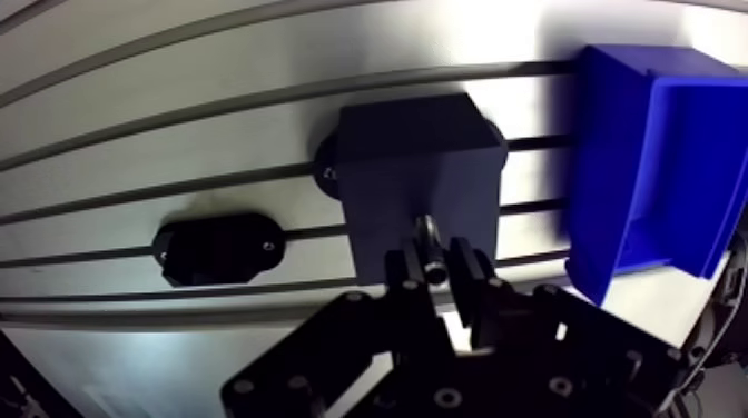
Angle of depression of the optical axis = 55°
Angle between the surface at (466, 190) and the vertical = 89°
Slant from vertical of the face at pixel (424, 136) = 0°
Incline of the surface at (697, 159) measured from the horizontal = 84°
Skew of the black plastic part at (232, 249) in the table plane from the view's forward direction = 85°
